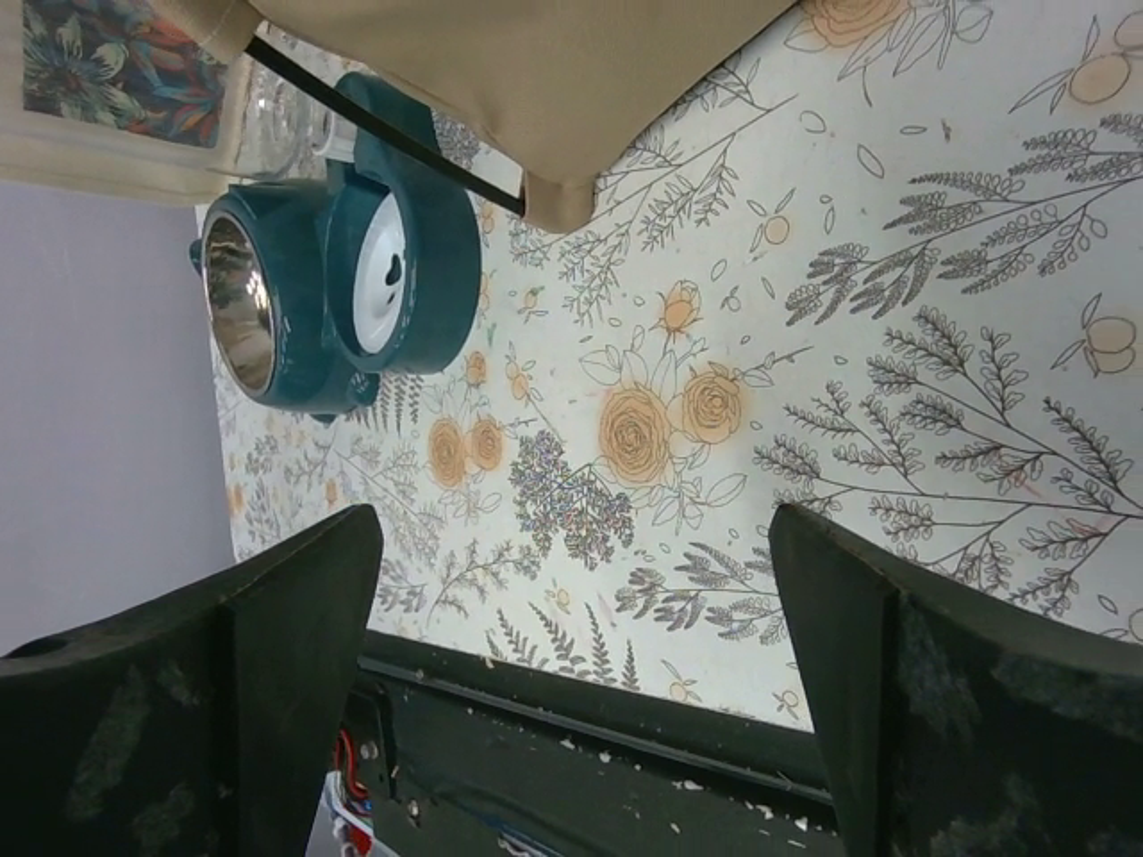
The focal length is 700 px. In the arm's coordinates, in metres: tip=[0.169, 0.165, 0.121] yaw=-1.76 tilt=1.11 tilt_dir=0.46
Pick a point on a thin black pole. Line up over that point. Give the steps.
Thin black pole: at (259, 49)
Where the gripper would land: (843, 478)
Offset right in the picture ≈ -0.097 m
Offset up in the picture ≈ 0.126 m
Picture right, in the arm's axes = (cos(yaw), sin(yaw)) = (cos(-1.76), sin(-1.76)) = (-0.188, -0.982)
Picture up, in the arm's axes = (-sin(yaw), cos(yaw)) = (0.982, -0.188)
Move = offset right * picture right + offset up * picture up = -0.097 * (-0.188, -0.982) + 0.126 * (0.982, -0.188) = (0.142, 0.072) m
New position = tip + move = (0.169, 0.165) + (0.142, 0.072) = (0.311, 0.237) m
Distance to move = sqrt(0.142^2 + 0.072^2) = 0.159 m
Lined up to begin with (within 0.02 m)? 0.159 >= 0.02, so no
